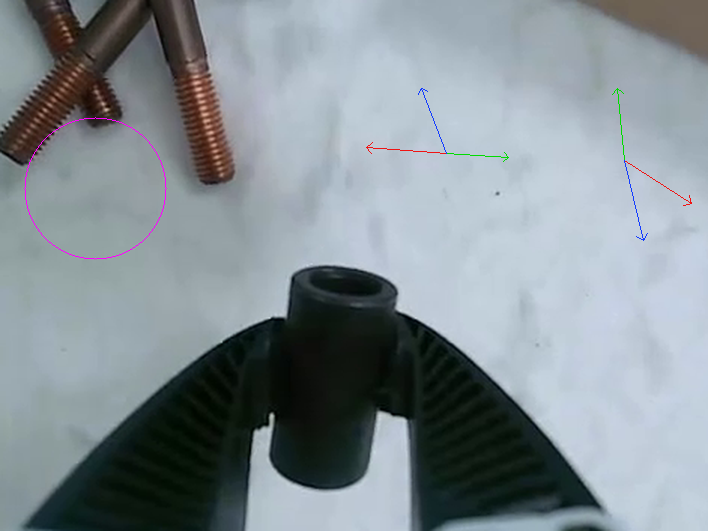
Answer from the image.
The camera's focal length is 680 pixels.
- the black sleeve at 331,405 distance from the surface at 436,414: 2.2 centimetres
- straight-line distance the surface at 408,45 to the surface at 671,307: 9.7 centimetres
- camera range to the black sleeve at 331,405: 11.9 centimetres
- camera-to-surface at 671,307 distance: 17.7 centimetres
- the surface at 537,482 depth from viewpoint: 9.0 centimetres
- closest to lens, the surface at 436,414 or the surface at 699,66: the surface at 436,414
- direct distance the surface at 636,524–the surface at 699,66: 12.0 centimetres
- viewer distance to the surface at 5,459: 17.3 centimetres
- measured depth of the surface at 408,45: 17.5 centimetres
